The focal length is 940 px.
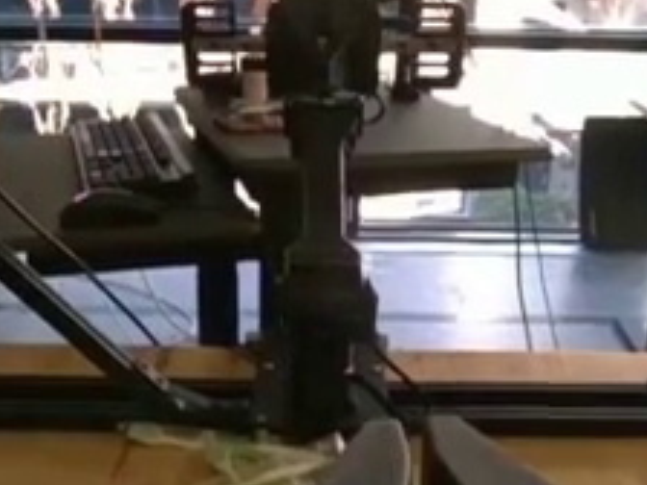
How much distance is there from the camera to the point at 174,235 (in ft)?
3.854

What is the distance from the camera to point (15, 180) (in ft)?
4.509

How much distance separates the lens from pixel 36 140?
1.586 m

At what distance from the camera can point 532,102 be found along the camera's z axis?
3.688 m

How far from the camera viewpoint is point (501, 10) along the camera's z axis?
363.5 centimetres

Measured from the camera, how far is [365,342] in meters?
0.853

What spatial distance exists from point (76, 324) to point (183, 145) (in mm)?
706

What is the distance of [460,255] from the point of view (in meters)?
3.696

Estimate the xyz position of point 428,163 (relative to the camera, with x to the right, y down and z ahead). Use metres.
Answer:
(0.142, -0.105, 1.260)

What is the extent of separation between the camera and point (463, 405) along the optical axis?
86.5 cm

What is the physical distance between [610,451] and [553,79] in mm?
3039

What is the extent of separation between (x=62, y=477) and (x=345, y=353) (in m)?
0.260

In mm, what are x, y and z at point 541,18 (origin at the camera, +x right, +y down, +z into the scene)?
(841, -858, 3636)

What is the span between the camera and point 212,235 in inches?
46.67

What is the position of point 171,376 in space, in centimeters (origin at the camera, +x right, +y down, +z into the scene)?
(-14.9, 13.3, 92.1)
